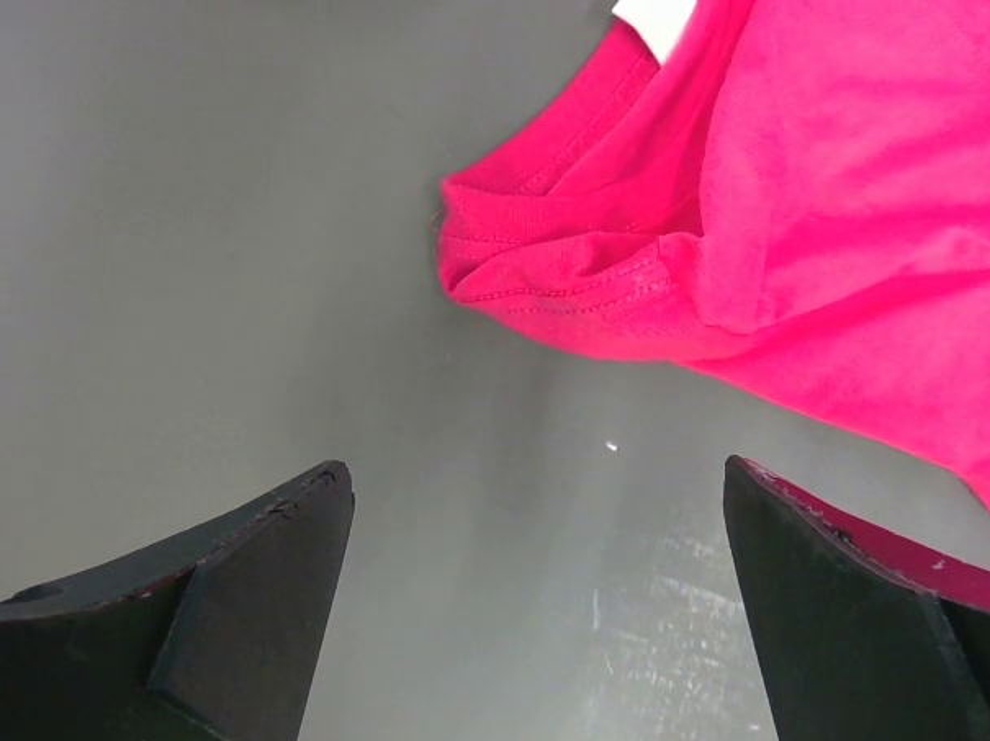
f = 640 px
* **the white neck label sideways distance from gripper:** 40 mm to the right
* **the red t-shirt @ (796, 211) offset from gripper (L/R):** 96 mm to the right
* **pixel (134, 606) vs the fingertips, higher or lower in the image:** lower
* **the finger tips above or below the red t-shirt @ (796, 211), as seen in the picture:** below
